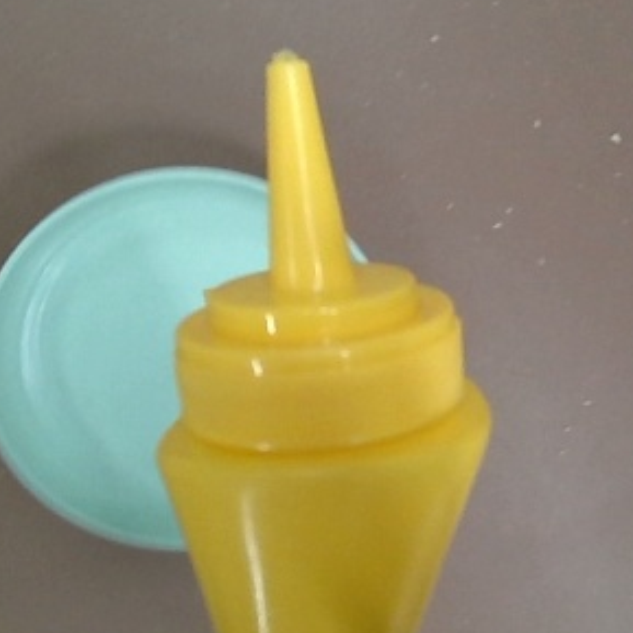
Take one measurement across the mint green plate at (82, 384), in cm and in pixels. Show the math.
Actual size ~ 17.9 cm
Edges: (58, 513), (158, 170)
Size in pixels = sqrt((158 - 58)**2 + (513 - 170)**2) = 357 px
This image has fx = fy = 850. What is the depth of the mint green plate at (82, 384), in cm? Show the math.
Distance from the camera = focal length * actual size / size in pixels = 850 * 17.9 / 357 = 42.6 cm
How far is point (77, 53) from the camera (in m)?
0.374
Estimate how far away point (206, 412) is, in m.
0.107
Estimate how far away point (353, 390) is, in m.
0.107
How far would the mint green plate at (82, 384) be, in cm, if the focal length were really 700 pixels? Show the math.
Distance from the camera = focal length * actual size / size in pixels = 700 * 17.9 / 357 = 35.1 cm
